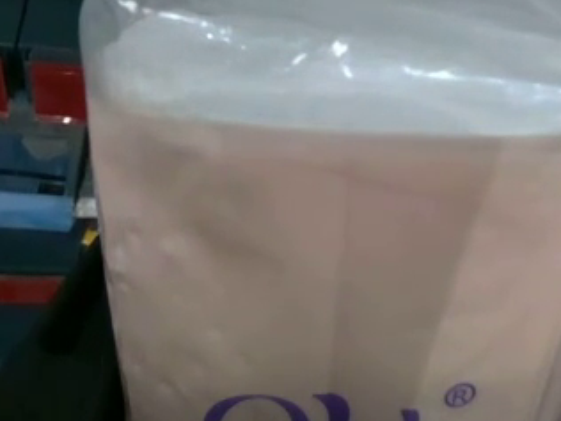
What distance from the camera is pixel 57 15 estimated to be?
14.77 inches

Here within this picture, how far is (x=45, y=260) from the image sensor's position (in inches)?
28.82

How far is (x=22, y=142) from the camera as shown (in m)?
0.744

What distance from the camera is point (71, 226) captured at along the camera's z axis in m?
0.742
